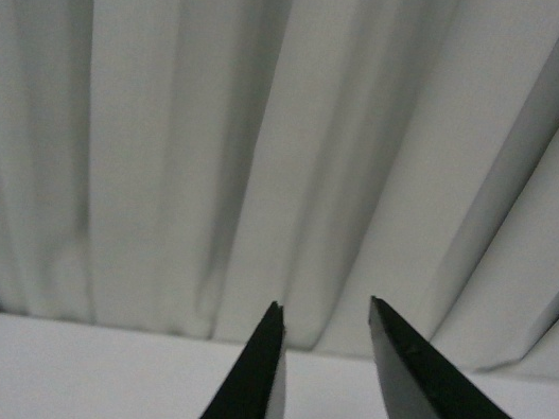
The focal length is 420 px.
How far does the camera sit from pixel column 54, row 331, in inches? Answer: 19.8 inches
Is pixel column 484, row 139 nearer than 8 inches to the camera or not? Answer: nope
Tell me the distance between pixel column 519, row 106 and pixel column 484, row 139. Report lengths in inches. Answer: 1.4 inches
